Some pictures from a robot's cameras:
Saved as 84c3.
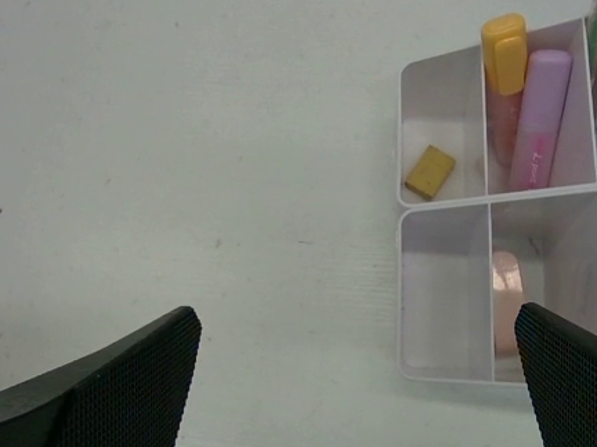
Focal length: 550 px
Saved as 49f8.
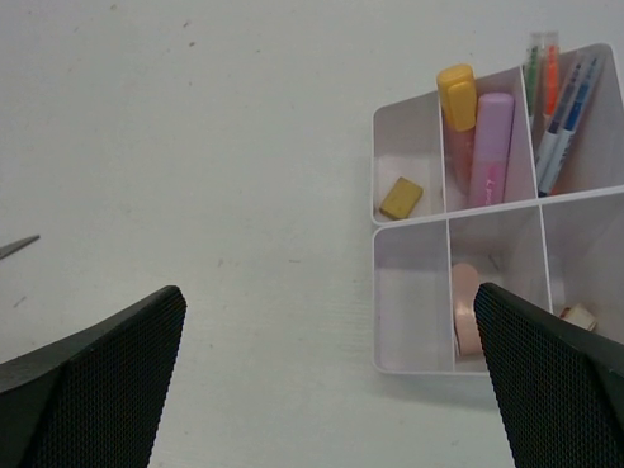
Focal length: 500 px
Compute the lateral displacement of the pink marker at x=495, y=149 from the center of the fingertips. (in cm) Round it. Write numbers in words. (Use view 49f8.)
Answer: Right by eleven centimetres.
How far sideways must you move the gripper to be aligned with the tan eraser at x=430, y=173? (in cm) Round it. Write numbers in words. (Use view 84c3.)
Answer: Right by five centimetres.
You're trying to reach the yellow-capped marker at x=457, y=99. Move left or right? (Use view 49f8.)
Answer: Right.
